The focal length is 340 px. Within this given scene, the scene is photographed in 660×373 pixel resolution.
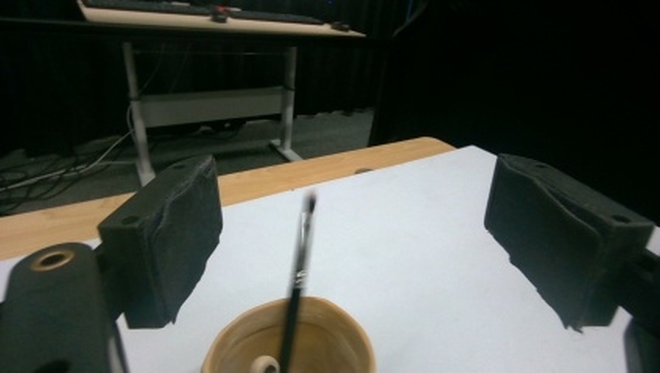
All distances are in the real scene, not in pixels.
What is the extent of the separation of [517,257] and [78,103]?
2.023 metres

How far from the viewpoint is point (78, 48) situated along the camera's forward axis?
4.974ft

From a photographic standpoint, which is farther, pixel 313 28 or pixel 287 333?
pixel 313 28

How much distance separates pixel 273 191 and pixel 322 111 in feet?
7.424

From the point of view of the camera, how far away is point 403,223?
0.396m

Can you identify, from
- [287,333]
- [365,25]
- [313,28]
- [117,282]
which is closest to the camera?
[117,282]

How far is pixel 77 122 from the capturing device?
1650mm

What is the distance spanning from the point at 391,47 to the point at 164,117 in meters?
1.086

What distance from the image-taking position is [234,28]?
1.087 meters

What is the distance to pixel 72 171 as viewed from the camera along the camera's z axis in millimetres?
1608

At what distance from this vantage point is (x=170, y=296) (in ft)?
0.242

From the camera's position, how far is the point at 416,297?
0.296 m

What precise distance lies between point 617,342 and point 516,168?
302mm

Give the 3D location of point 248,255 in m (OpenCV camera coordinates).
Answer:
(-0.076, 0.064, 0.314)

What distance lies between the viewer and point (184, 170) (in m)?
0.090

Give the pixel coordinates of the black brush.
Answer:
(298, 275)

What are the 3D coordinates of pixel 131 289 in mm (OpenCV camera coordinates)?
(-41, 21, 69)

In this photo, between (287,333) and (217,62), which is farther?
(217,62)
